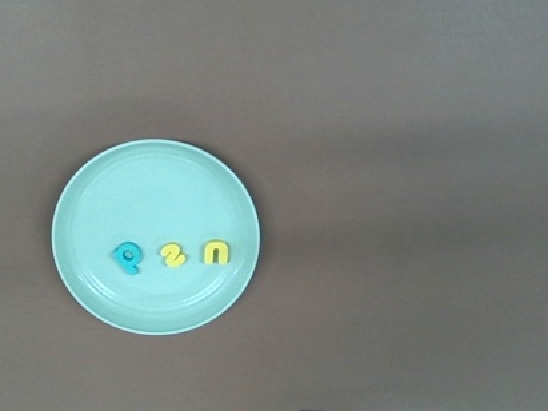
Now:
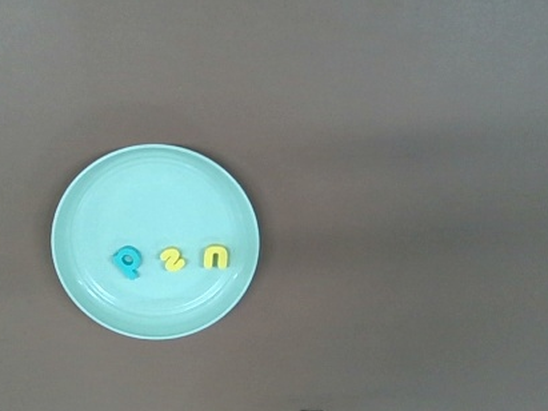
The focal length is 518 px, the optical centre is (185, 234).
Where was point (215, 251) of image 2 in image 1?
[215, 247]
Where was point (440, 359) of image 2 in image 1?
[441, 355]
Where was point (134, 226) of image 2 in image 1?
[134, 221]
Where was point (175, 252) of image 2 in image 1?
[175, 248]
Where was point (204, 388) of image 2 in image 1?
[205, 384]
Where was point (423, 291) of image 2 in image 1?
[424, 286]
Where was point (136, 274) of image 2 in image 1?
[137, 269]
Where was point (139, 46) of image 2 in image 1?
[139, 40]
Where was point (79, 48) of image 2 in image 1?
[79, 43]
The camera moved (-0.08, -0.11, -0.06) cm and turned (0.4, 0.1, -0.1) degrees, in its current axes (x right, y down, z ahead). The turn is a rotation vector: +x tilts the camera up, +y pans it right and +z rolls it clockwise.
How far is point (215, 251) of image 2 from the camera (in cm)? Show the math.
Same point in image 1: (215, 247)
Lens distortion: small
With the camera's turn undone = (215, 247) rotated by (-0.4, -0.1, 0.1) degrees = (214, 251)
Disparity in x = 214 - 215 = -1 px, too small to triangulate
Depth by eye ≈ 51.1 cm
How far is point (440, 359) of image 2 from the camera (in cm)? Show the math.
Same point in image 1: (441, 355)
Lens distortion: small
With the camera's turn undone = (441, 355) rotated by (-0.4, -0.1, 0.1) degrees = (440, 359)
Disparity in x = 440 - 440 = 0 px, too small to triangulate
Depth by eye ≈ 56.5 cm
